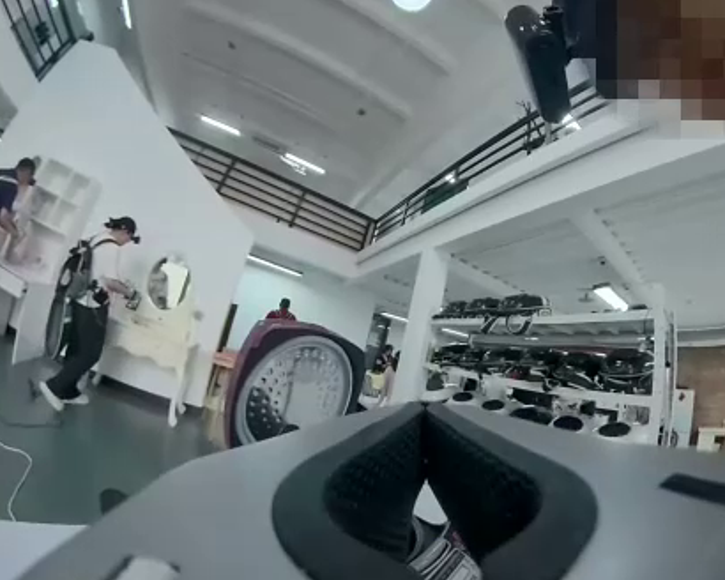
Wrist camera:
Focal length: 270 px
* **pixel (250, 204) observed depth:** 4865 mm
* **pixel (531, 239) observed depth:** 2536 mm
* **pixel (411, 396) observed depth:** 2500 mm
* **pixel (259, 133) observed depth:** 7185 mm
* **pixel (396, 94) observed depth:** 5032 mm
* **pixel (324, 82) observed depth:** 5108 mm
